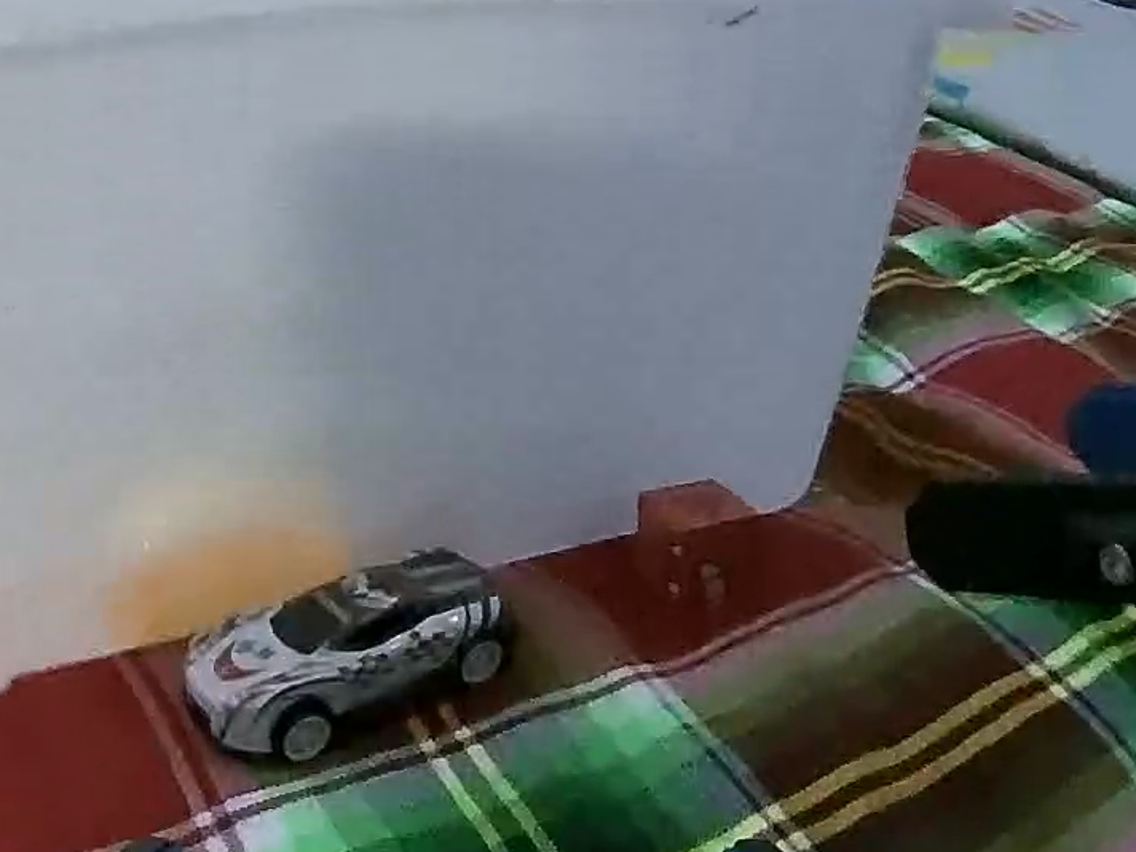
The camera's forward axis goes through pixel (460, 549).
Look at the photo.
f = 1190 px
What would the coordinates of the silver toy car be in the camera's reference frame (x right, y down, z forward), in cm?
Answer:
[-1.7, 0.9, 19.8]
